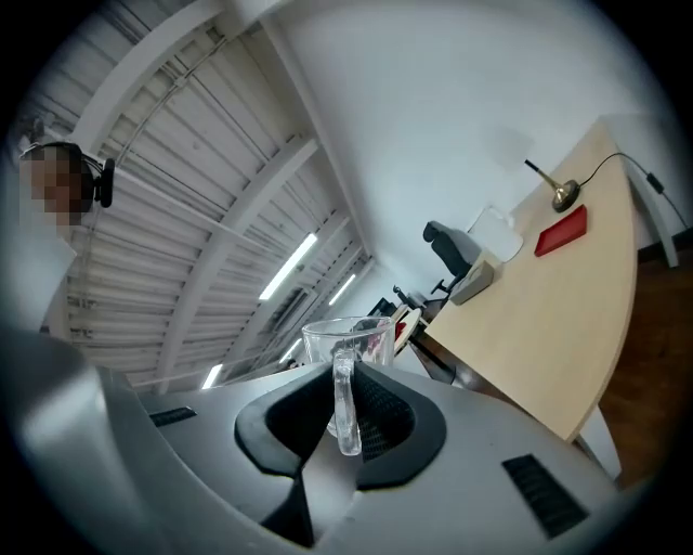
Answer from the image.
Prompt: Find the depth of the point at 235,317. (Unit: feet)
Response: 10.2 feet

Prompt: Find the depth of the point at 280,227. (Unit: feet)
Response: 8.6 feet

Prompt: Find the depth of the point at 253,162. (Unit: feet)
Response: 5.1 feet

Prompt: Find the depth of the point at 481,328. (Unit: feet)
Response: 1.6 feet

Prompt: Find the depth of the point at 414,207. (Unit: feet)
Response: 5.9 feet

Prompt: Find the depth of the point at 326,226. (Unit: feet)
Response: 11.3 feet

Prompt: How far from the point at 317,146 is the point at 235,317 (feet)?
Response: 11.5 feet

